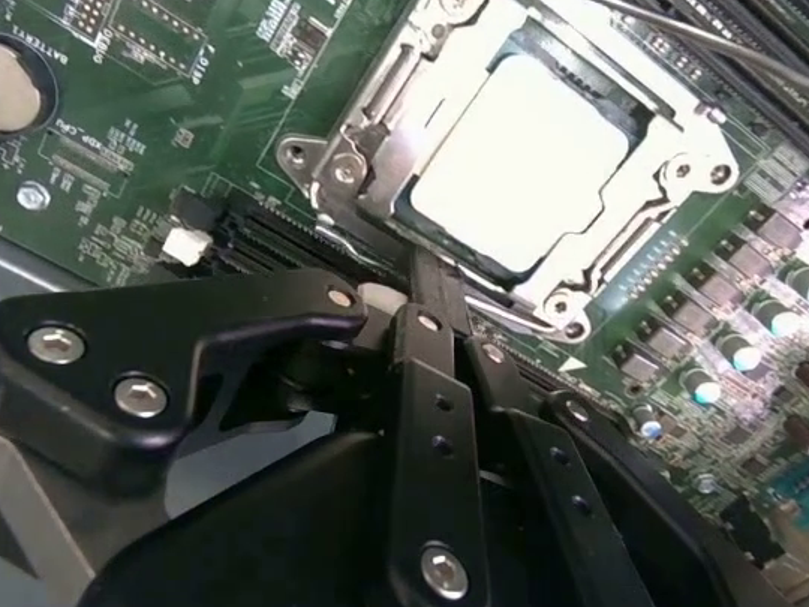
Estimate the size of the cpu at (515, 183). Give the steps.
True span ~ 4.5 cm
Endpoints: (471, 248), (578, 94)
Apparent span = sqrt((578 - 471)**2 + (248 - 94)**2) = 188 px
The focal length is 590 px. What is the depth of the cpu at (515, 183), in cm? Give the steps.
Distance from the camera = focal length * true span / apparent span = 590 * 4.5 / 188 = 14.1 cm
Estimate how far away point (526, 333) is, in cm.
17.9
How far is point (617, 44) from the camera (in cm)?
13.8
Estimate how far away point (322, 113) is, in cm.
14.7
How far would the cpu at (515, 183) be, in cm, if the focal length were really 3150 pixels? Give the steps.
Distance from the camera = focal length * true span / apparent span = 3150 * 4.5 / 188 = 75.4 cm
